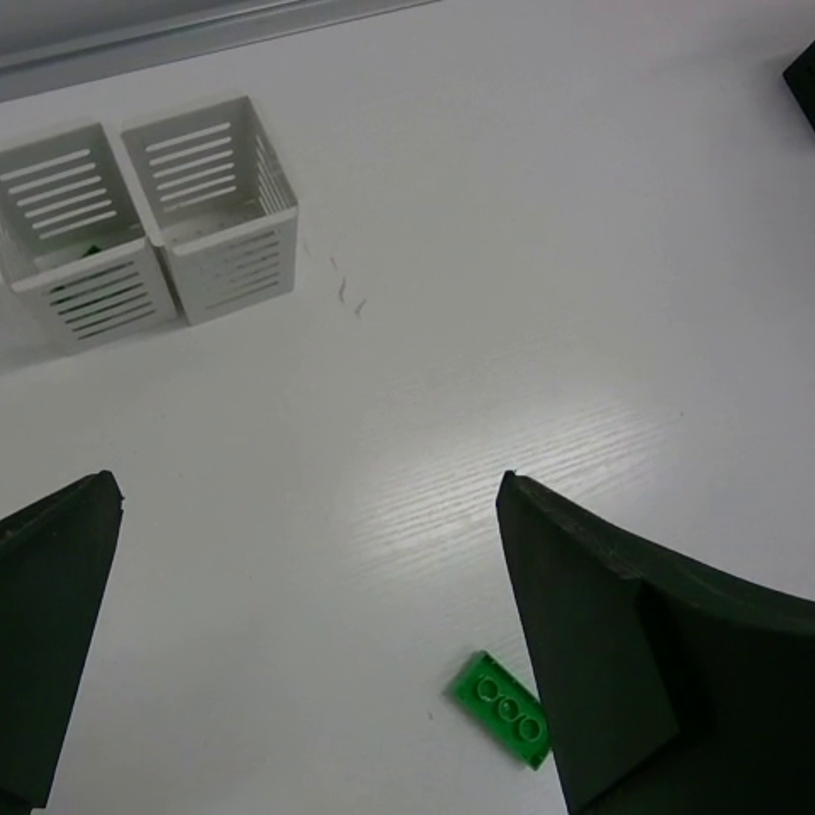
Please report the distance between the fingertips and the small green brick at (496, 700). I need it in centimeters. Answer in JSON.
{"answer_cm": 30.2}
